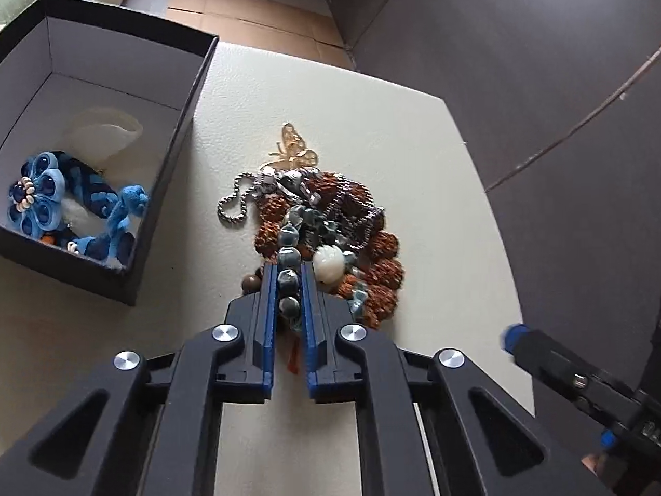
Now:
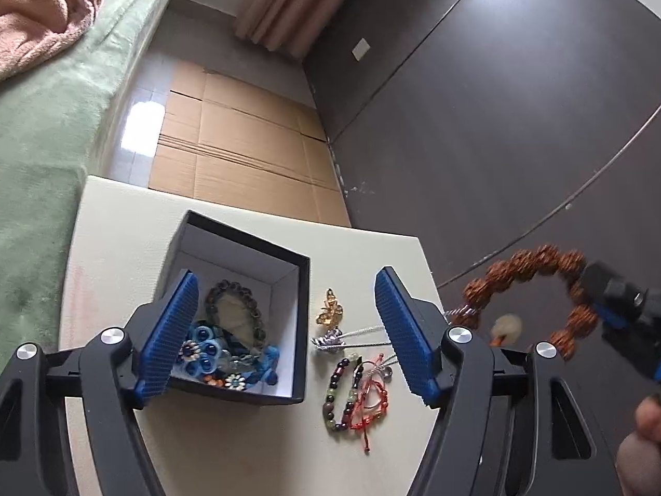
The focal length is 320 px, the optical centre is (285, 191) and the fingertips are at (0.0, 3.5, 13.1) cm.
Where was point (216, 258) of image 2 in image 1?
[105, 77]
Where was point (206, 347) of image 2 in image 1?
[43, 183]
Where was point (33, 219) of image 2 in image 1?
out of view
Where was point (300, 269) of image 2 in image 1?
[204, 61]
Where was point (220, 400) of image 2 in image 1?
[48, 277]
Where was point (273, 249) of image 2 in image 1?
[160, 30]
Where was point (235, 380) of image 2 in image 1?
[78, 244]
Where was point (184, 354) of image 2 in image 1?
[17, 201]
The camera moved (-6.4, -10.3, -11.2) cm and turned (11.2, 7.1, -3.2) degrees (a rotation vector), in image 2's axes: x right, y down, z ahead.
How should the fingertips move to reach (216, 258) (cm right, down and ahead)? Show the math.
In image 1: (105, 77)
Lens distortion: too large to triangulate
Depth by eye ≈ 26.1 cm
Right of the camera ≈ -5.8 cm
Down from the camera ≈ 5.7 cm
From the fingertips = (right, down, depth) − fingertips = (-5.8, 5.7, 26.1) − (0.0, 3.5, 13.1) = (-5.8, 2.2, 13.0) cm
Between the fingers? no
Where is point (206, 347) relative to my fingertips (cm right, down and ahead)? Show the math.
In image 1: (43, 183)
Lens distortion: too large to triangulate
Depth by eye ≈ 20.6 cm
Right of the camera ≈ -5.7 cm
Down from the camera ≈ 11.3 cm
From the fingertips = (right, down, depth) − fingertips = (-5.7, 11.3, 20.6) − (0.0, 3.5, 13.1) = (-5.7, 7.8, 7.5) cm
Between the fingers? no
